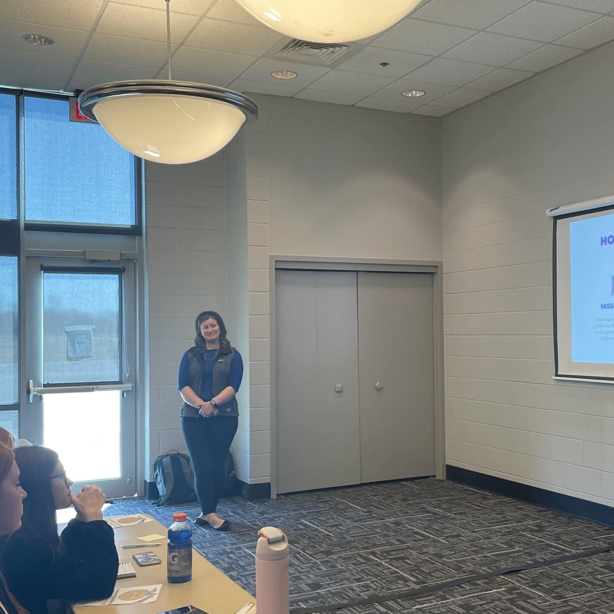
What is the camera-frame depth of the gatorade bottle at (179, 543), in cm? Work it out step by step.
Edge pixels: (179, 512), (179, 583)
True span across the view ≈ 20.6 cm
Span in the image = 583 − 512 = 71 px
Focal length ≈ 790 px
Depth = focal length × true span / span in the image = 790 × 20.6 / 71 = 229.2 cm
